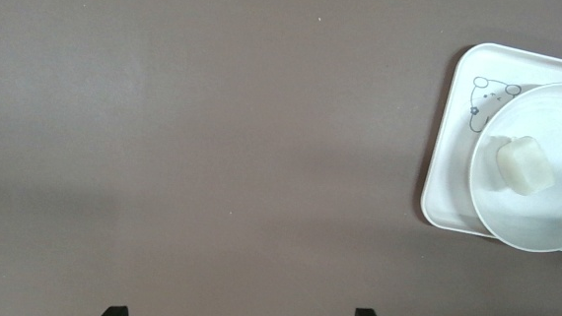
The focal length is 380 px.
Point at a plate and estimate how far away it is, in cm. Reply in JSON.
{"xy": [538, 217], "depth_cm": 47.7}
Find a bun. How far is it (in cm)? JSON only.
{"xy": [522, 165], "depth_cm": 44.3}
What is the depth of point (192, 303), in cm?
47.9
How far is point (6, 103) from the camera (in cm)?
42.7
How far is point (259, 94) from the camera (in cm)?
43.9
